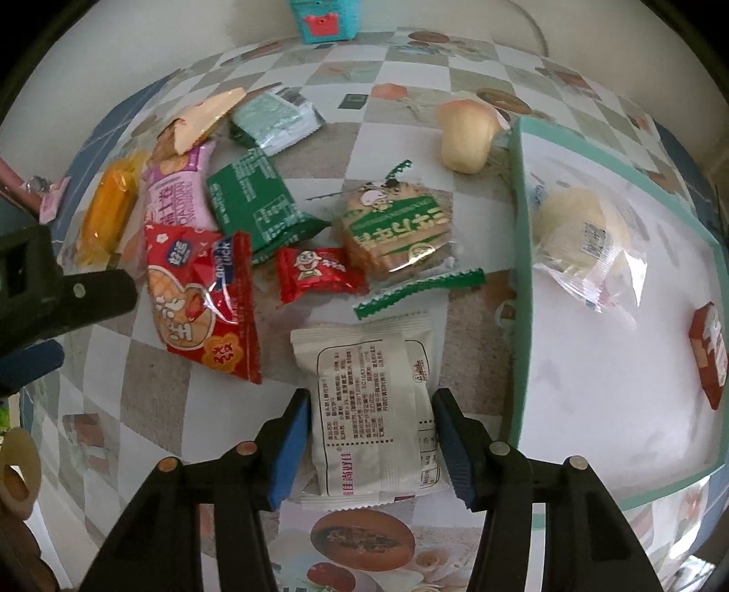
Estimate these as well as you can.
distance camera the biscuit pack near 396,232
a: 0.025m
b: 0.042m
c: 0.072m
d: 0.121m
d
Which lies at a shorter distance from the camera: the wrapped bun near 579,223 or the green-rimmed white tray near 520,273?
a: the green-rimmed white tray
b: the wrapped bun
b
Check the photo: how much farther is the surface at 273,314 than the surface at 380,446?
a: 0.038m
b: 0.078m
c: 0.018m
a
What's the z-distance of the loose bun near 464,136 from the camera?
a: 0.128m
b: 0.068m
a
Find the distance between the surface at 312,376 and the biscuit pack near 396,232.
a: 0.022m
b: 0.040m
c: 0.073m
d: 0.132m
c
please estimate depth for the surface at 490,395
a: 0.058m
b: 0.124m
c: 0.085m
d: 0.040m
b
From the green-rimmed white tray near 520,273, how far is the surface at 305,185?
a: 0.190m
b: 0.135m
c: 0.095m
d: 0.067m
b
